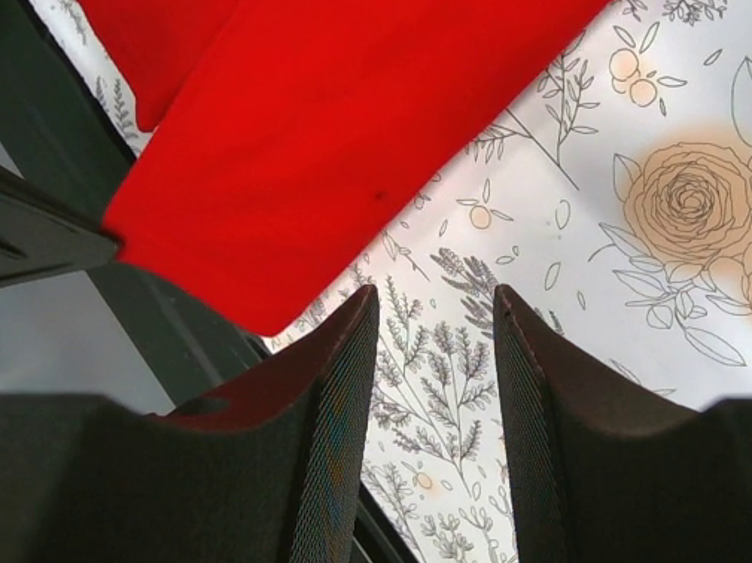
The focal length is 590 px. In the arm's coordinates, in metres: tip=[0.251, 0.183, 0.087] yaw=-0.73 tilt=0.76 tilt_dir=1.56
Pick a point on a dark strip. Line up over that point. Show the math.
Dark strip: pixel (32, 143)
Where the gripper would land: (549, 218)
Offset right in the picture ≈ -0.391 m
Offset up in the picture ≈ -0.013 m (measured in the arm's xy plane; from this camera angle, the point appears above the landing spot)
Picture right, in the arm's axes = (cos(yaw), sin(yaw)) = (cos(-0.73), sin(-0.73)) = (0.745, -0.667)
Picture up, in the arm's axes = (-sin(yaw), cos(yaw)) = (0.667, 0.745)
Move = offset right × picture right + offset up × picture up = -0.391 × (0.745, -0.667) + (-0.013) × (0.667, 0.745) = (-0.300, 0.251) m
New position = tip + move = (0.251, 0.183) + (-0.300, 0.251) = (-0.049, 0.434) m
Distance to move = √((-0.300)² + 0.251²) = 0.391 m
Lined up before moving (within 0.02 m)? 0.391 ≥ 0.02, so no
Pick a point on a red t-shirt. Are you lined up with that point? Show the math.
Red t-shirt: pixel (410, 37)
Where the gripper would land: (549, 218)
Offset right in the picture ≈ -0.051 m
Offset up in the picture ≈ 0.062 m
Picture right, in the arm's axes = (cos(yaw), sin(yaw)) = (cos(-0.73), sin(-0.73)) = (0.745, -0.667)
Picture up, in the arm's axes = (-sin(yaw), cos(yaw)) = (0.667, 0.745)
Move = offset right × picture right + offset up × picture up = -0.051 × (0.745, -0.667) + 0.062 × (0.667, 0.745) = (0.003, 0.080) m
New position = tip + move = (0.251, 0.183) + (0.003, 0.080) = (0.254, 0.263) m
Distance to move = √(0.003² + 0.080²) = 0.080 m
Lined up (within 0.02 m)? 0.080 ≥ 0.02, so no
